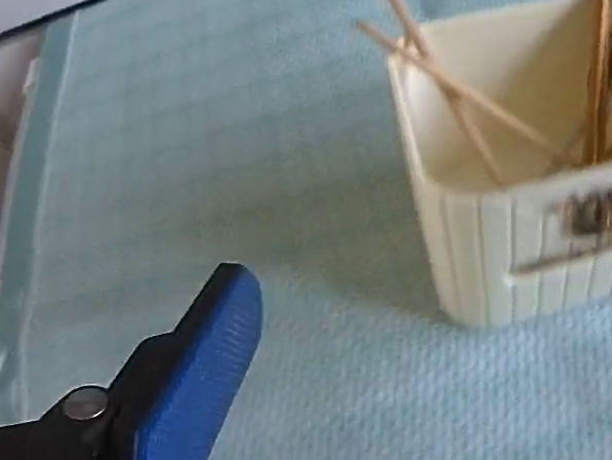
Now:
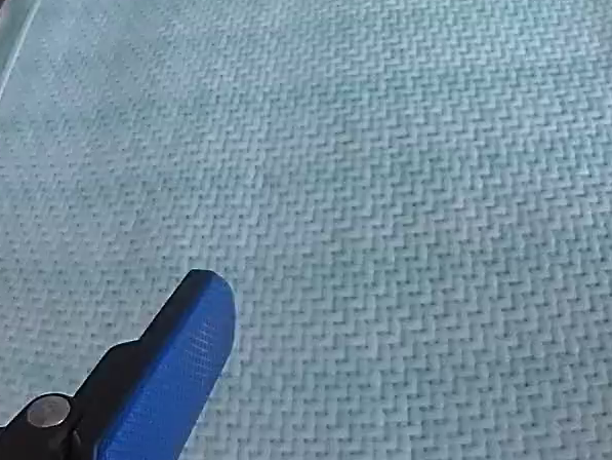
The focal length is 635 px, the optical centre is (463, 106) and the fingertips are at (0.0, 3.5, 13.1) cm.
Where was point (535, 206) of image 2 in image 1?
out of view
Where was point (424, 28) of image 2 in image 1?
[420, 424]
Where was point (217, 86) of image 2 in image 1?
out of view
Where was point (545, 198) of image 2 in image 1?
out of view
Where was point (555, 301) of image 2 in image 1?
out of view
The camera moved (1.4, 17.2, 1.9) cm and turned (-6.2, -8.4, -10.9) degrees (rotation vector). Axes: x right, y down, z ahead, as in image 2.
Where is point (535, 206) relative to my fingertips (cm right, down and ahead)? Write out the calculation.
In image 1: out of view, so can't triangulate
Depth: about 24.0 cm
Right of the camera = (x - centre x) * depth / focal length = (535 - 463) * 24.0 / 635 = 2.7 cm
Down from the camera = (y - centre y) * depth / focal length = (206 - 106) * 24.0 / 635 = 3.8 cm
Offset = (right, down, depth) - fingertips = (2.7, 3.8, 24.0) - (0.0, 3.5, 13.1) = (2.7, 0.3, 10.9) cm
Would closing now pinch that exact spot? no
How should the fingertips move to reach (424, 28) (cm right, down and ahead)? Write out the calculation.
In image 1: (420, 424)
Lens distortion: too large to triangulate
Depth: about 31.0 cm
Right of the camera = (x - centre x) * depth / focal length = (424 - 463) * 31.0 / 635 = -1.9 cm
Down from the camera = (y - centre y) * depth / focal length = (28 - 106) * 31.0 / 635 = -3.8 cm
Offset = (right, down, depth) - fingertips = (-1.9, -3.8, 31.0) - (0.0, 3.5, 13.1) = (-1.9, -7.3, 17.9) cm
Would closing now pinch that exact spot? no
